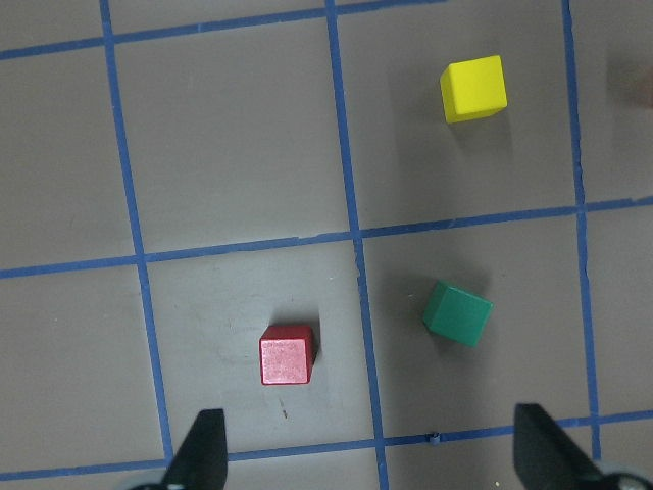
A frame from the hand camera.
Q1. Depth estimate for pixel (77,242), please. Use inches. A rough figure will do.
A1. Looks like 20 inches.

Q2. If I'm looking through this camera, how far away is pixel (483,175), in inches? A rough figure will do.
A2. About 20 inches from the camera.

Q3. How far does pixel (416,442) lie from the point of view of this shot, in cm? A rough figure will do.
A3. It's roughly 53 centimetres from the lens.

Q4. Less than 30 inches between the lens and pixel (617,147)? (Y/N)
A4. Y

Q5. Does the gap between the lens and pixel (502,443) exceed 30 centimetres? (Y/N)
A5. Y

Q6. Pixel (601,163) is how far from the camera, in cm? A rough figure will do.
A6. 50 centimetres.

